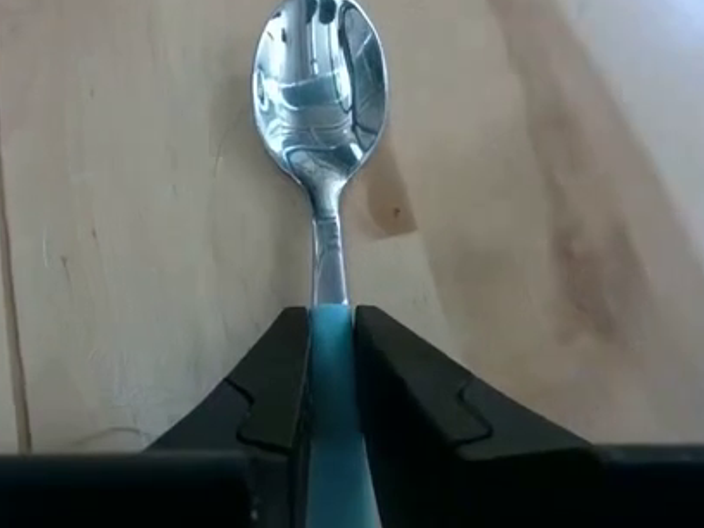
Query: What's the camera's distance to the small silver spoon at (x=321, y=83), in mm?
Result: I'd say 119 millimetres.
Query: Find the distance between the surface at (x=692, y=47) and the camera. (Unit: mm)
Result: 144 millimetres.
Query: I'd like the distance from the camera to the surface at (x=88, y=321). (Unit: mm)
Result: It's roughly 112 millimetres from the lens.
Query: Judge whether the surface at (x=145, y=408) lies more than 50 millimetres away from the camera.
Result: Yep
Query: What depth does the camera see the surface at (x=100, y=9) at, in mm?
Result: Maybe 132 millimetres.
